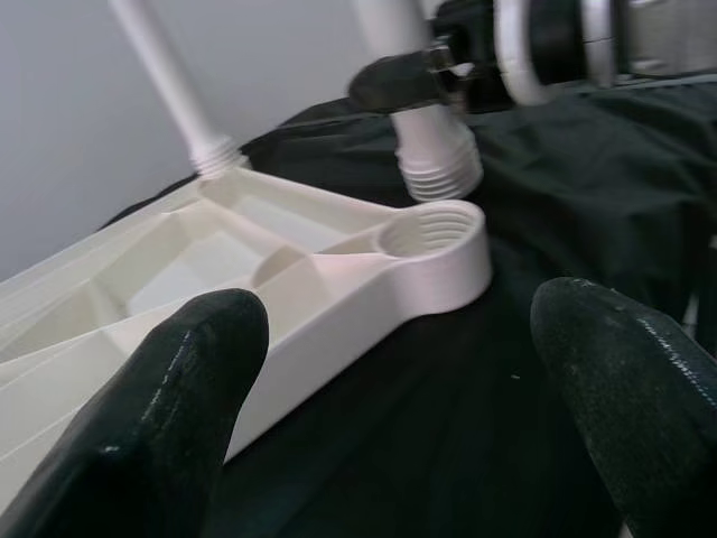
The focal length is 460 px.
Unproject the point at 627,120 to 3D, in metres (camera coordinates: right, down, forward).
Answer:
(0.209, -0.116, 0.352)

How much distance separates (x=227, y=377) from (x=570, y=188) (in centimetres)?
27.3

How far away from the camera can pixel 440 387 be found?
18.2 cm

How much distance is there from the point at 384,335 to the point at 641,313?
146 mm

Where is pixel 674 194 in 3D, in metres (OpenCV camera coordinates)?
(0.176, -0.041, 0.252)

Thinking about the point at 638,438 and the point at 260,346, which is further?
the point at 260,346

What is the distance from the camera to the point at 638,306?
7.4 centimetres

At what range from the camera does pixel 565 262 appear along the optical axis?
227mm

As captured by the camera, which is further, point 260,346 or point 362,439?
point 362,439

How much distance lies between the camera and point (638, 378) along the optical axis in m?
0.068

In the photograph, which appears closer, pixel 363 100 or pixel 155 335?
pixel 155 335

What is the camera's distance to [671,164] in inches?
10.85

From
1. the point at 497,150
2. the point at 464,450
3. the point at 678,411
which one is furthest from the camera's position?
the point at 497,150

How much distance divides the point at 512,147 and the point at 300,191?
0.589 ft

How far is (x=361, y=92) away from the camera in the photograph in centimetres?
24.3

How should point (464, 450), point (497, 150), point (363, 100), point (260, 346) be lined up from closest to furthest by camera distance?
point (260, 346)
point (464, 450)
point (363, 100)
point (497, 150)

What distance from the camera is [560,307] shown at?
0.287 ft

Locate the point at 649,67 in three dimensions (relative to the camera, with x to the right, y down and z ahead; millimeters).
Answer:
(111, -77, 174)

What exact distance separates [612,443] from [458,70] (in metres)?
0.180

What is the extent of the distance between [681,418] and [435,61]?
0.187 metres

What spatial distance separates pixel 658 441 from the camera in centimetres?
6.4

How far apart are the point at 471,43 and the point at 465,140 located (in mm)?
104

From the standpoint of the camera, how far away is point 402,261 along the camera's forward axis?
20.1cm
